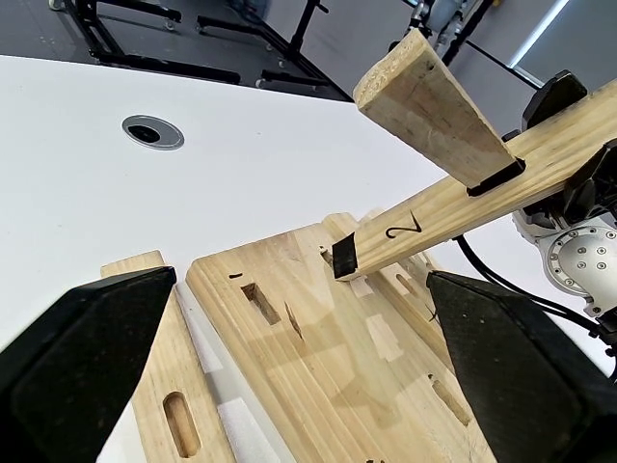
The spot at column 286, row 394 to the spot at column 403, row 48, how far in centimeters? Answer in JSON.
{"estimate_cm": 17.9}
In this photo, does the spot at column 403, row 48 lie less than 19 centimetres from the point the shot was taken from? Answer in JSON.
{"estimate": true}
What's the depth to the spot at column 286, row 394 in centimeters? Answer in JSON.
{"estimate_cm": 17.6}
